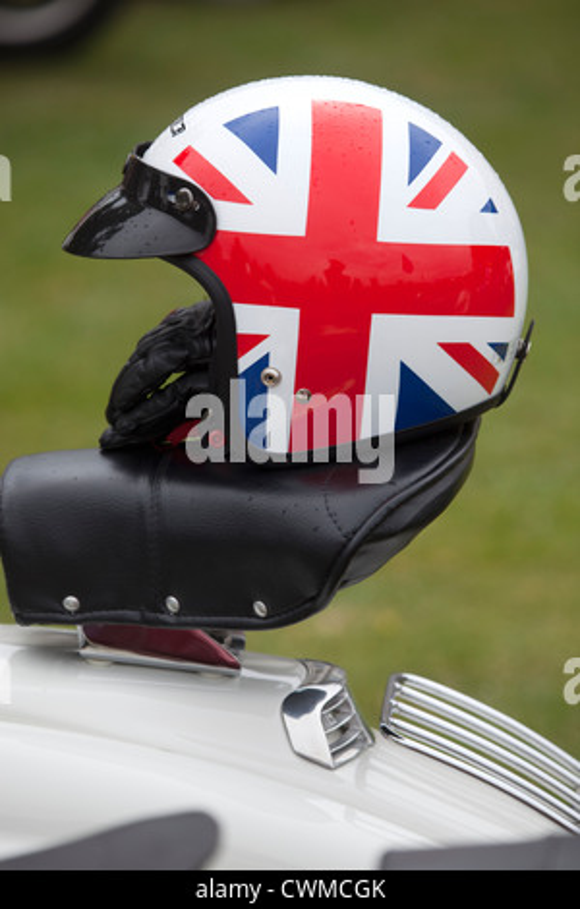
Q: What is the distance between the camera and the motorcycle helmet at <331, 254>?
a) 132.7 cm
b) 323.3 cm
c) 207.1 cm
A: a
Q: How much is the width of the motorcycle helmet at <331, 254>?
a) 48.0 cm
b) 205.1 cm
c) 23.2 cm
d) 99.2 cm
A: c
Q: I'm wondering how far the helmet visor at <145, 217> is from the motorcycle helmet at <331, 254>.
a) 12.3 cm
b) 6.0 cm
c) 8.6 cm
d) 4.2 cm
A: a
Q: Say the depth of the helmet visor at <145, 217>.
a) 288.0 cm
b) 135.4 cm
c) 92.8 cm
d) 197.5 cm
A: b
